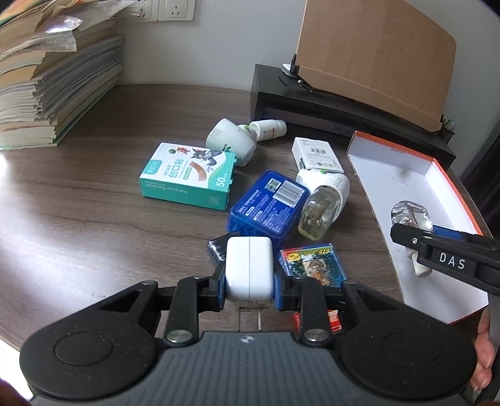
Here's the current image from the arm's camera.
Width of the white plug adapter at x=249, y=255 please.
approximately 2.6 cm
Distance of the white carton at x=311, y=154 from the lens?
approximately 32.0 cm
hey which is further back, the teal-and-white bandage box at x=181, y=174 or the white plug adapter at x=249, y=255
the teal-and-white bandage box
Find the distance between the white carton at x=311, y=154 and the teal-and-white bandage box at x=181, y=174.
approximately 18.6 cm
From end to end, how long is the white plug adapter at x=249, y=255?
approximately 4.0 cm
